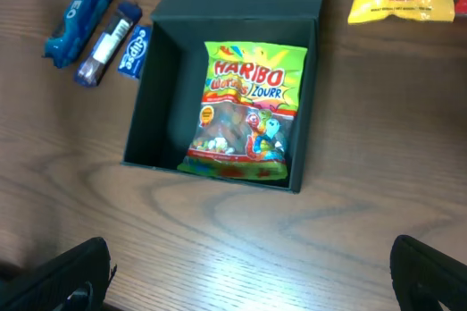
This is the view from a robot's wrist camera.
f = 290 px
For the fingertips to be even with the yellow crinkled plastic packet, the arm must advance 12 inches.
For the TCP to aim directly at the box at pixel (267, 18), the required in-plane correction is 1 inch right and 3 inches up.
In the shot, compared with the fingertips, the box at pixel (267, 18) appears higher.
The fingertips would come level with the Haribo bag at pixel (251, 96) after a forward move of 12 inches.
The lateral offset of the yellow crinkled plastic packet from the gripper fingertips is 8 inches right.
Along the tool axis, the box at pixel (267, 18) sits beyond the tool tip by 11 inches.
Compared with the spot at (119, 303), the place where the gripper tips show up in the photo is higher.
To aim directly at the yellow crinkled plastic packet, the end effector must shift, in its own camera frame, up.
